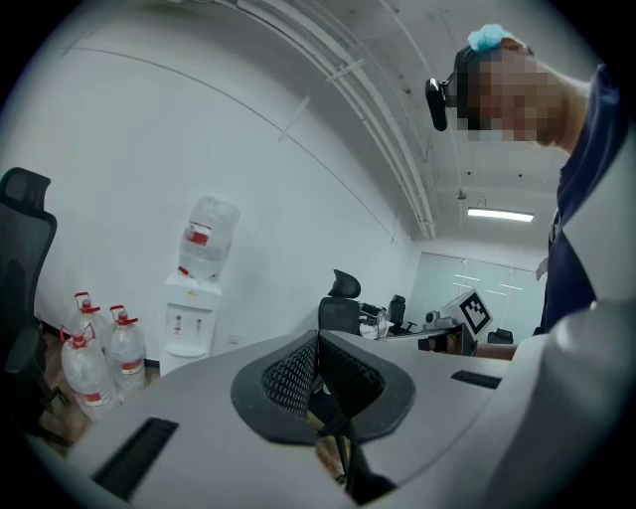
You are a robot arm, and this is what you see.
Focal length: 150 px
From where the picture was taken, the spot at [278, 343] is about 83 mm away.
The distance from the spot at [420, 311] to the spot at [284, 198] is 3503 mm.
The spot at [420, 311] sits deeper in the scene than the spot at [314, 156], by 1524 mm.
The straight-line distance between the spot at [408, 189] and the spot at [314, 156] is 1542 mm.
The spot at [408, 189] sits 1939 mm from the camera.
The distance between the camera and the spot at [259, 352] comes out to 72 mm.
